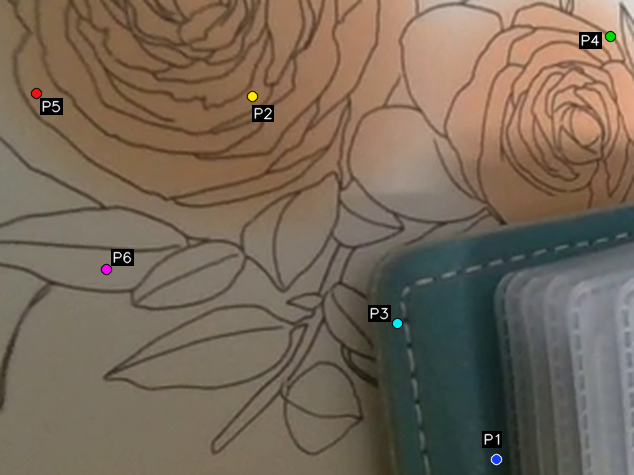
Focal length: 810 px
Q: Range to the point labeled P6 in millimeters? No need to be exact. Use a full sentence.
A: The point labeled P6 is at a depth of 77mm.
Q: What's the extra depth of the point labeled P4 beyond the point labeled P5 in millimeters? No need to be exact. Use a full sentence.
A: The distance from the camera to the point labeled P4 minus the distance to the point labeled P5 comes out to 20mm.
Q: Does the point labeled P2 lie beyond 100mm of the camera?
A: no
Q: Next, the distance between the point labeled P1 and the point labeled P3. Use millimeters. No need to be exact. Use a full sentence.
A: The vector from the point labeled P1 to the point labeled P3 has a length of 19mm.
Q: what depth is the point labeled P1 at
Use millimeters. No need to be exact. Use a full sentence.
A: The distance between the camera and the point labeled P1 comes out to 84mm.
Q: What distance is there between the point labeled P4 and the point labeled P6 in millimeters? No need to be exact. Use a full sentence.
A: Going straight from the point labeled P4 to the point labeled P6 covers 62mm.
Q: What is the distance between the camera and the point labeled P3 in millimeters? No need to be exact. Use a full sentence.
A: Measured from the camera, the point labeled P3 is 83mm away.
